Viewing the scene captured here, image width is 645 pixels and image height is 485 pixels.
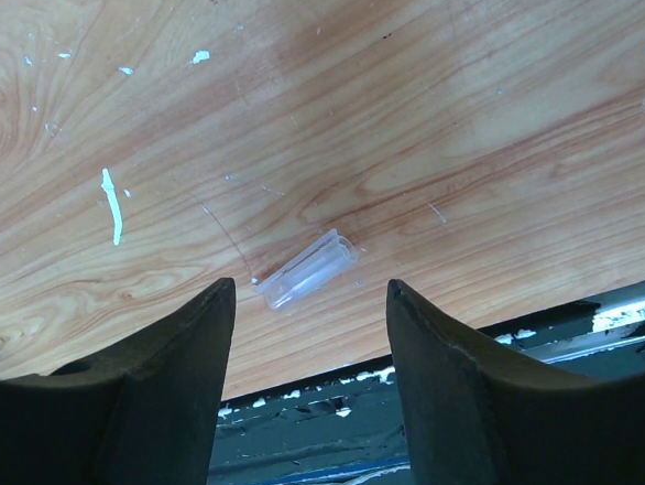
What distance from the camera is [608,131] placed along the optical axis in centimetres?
12.7

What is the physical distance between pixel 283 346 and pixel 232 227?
2.46 inches

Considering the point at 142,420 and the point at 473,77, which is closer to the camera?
the point at 142,420

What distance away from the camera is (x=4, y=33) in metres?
0.13

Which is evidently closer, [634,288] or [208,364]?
[208,364]

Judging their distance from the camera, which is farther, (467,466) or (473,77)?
(473,77)

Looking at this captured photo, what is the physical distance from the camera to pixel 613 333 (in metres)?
0.17

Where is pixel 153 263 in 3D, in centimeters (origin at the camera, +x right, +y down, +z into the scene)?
(-7.0, 0.9, 17.7)

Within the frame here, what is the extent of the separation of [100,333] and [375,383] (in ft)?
0.44

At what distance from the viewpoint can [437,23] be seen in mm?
117

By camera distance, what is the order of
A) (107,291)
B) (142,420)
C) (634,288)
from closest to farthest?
(142,420), (634,288), (107,291)

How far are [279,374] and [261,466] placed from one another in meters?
0.08

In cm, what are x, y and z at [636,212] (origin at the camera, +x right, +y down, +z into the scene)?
(10.2, -1.0, 13.9)

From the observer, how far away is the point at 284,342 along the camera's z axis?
0.626 feet

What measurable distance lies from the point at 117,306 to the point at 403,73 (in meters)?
0.16

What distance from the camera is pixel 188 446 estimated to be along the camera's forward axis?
0.10 metres

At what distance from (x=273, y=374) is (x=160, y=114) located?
12.6cm

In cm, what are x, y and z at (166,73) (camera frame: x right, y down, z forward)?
(-5.0, -5.4, 13.4)

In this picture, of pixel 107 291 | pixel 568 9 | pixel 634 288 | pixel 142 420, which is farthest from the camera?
pixel 107 291

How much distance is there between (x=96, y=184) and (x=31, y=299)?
3.18 inches

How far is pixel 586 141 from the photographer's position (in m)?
0.13

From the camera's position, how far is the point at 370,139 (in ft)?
0.45

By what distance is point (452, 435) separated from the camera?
0.08m
